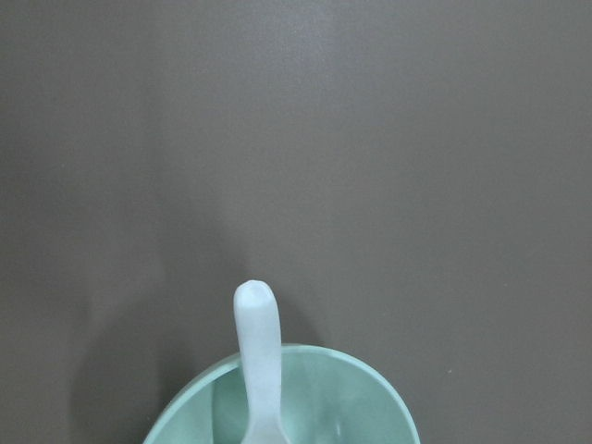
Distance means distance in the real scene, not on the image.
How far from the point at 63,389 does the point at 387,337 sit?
174 mm

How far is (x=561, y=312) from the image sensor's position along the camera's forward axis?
0.301 metres

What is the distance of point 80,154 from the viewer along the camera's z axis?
20.8cm

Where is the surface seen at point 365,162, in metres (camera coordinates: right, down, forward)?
(0.041, -0.037, 0.255)

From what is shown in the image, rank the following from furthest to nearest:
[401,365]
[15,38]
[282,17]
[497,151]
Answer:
1. [497,151]
2. [401,365]
3. [282,17]
4. [15,38]

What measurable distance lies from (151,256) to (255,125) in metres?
0.089

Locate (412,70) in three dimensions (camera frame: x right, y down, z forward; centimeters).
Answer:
(7.1, -9.5, 26.5)

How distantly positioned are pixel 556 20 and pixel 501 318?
0.213 meters

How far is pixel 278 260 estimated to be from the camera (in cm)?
23.8

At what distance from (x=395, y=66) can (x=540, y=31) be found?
12.2 centimetres

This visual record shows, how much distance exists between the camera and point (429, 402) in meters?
0.267

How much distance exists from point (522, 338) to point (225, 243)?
0.210 m

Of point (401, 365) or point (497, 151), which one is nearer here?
point (401, 365)

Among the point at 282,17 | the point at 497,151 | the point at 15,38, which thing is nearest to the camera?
the point at 15,38

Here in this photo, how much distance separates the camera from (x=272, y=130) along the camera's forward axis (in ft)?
0.781

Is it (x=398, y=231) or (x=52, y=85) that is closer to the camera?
(x=52, y=85)

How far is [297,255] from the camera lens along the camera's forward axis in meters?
0.241

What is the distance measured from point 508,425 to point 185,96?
0.946 feet

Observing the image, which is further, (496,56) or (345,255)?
(496,56)

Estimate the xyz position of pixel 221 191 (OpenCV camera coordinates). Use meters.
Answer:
(-0.040, -0.018, 0.229)

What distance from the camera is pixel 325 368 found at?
212mm

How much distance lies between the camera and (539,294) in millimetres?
295

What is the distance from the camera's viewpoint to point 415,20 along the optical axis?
0.875 feet
